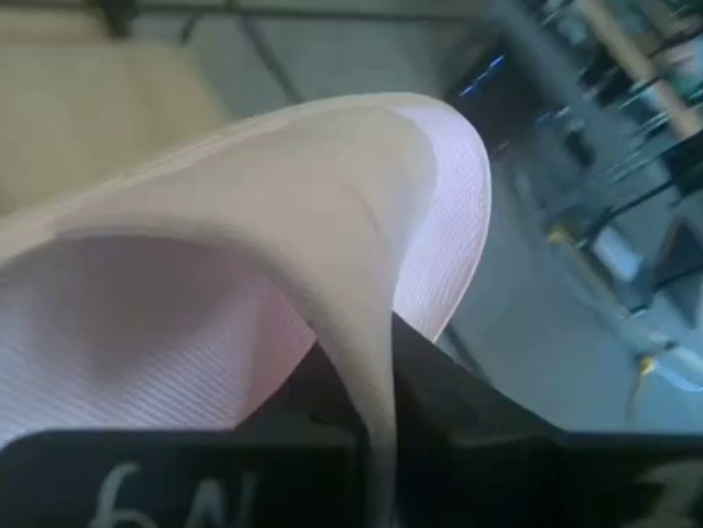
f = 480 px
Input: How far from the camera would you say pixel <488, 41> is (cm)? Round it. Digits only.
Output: 295
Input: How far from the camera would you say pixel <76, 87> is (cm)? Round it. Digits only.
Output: 35
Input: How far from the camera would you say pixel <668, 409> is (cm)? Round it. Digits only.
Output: 275
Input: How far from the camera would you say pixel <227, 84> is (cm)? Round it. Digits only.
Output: 197
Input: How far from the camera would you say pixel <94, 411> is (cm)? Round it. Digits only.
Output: 11
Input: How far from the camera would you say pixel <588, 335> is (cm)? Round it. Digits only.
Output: 266
